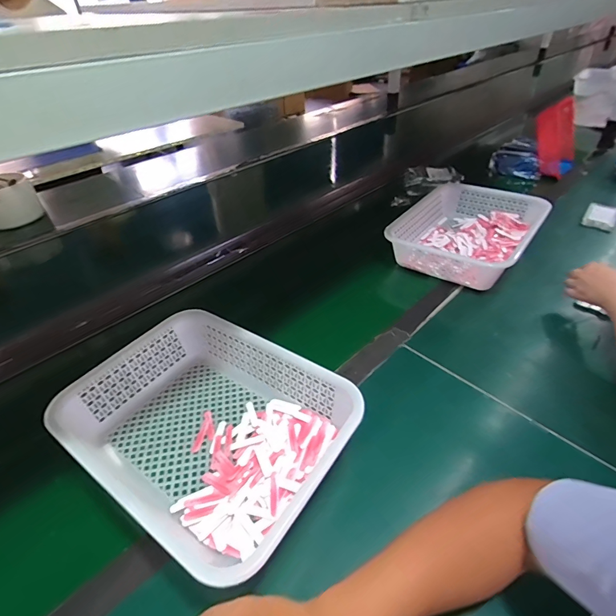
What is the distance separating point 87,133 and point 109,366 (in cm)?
198.2

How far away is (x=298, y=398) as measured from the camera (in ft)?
1.82

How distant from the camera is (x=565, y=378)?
62.1cm

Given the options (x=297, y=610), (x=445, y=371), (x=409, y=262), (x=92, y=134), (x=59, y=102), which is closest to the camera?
(x=297, y=610)

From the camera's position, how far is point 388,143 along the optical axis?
2.16 m

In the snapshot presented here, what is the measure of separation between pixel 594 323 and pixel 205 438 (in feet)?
2.18

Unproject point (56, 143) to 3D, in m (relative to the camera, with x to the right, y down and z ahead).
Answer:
(-1.215, -0.794, 1.811)

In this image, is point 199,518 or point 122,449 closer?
point 199,518

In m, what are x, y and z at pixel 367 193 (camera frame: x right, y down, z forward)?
(0.188, -0.364, 1.195)

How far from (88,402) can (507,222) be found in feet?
3.18

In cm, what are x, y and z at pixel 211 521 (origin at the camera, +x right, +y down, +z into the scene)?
(-11.3, 25.1, 44.0)

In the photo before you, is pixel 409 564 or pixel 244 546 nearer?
pixel 409 564

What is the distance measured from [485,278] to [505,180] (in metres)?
0.76

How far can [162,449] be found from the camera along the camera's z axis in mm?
524

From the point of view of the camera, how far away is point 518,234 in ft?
3.03

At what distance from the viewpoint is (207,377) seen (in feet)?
2.04

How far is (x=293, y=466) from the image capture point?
0.48m

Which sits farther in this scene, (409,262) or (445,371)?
(409,262)

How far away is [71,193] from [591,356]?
7.469ft

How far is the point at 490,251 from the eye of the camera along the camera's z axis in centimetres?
87.1

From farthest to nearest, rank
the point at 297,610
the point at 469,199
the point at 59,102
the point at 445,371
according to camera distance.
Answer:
the point at 59,102 → the point at 469,199 → the point at 445,371 → the point at 297,610

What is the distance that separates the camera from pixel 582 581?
0.954 feet

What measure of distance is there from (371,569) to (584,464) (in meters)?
0.33
